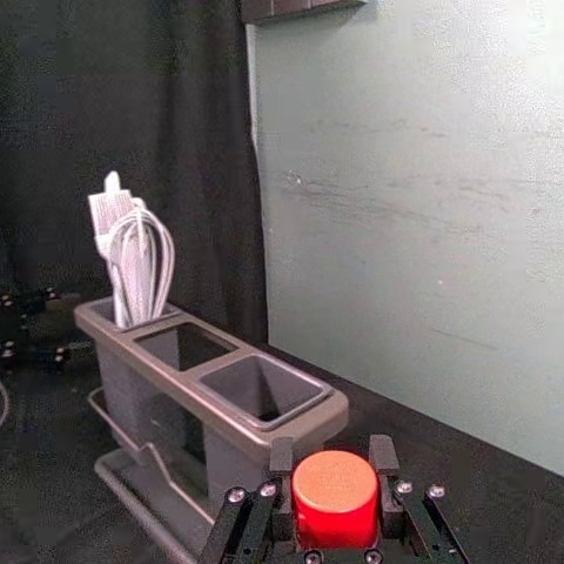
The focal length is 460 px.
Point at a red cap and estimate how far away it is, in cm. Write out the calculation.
Position in the image: (335, 489)
Endpoints: (291, 499), (380, 499)
Size in the image = 380 − 291 = 89 px
Physical size ≈ 2.6 cm
Distance = focal length × physical size / size in the image = 460 × 2.6 / 89 = 13.4 cm
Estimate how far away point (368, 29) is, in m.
0.740
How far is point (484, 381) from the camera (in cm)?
76.6
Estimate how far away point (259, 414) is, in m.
0.295
